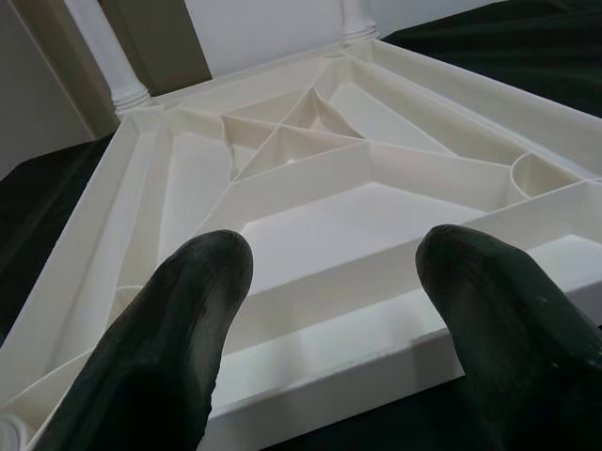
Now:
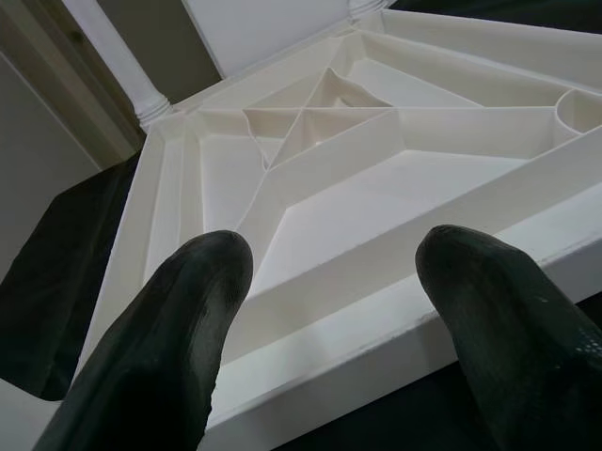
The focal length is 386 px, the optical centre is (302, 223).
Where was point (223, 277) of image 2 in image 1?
on the gripper
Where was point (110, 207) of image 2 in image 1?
[70, 187]
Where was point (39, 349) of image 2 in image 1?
out of view
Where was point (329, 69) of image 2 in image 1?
[312, 90]
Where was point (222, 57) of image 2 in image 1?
[212, 56]
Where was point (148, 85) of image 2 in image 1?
[130, 69]
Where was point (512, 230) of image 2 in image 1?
hidden
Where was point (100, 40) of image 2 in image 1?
[87, 16]
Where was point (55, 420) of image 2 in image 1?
on the gripper
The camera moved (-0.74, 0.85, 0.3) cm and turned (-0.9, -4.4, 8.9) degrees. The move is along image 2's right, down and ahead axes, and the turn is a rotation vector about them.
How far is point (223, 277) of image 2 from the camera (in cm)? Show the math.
Same point in image 1: it moves with the camera, so can't triangulate
Depth by eye: about 8.4 cm
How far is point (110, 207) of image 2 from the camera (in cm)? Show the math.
Same point in image 1: (70, 187)
Lens distortion: small
With the camera's turn undone = (70, 187) rotated by (0.9, 4.4, -8.9) degrees = (105, 215)
Shift in y = 215 - 207 = 8 px, too small to triangulate
Depth by eye: about 42.5 cm
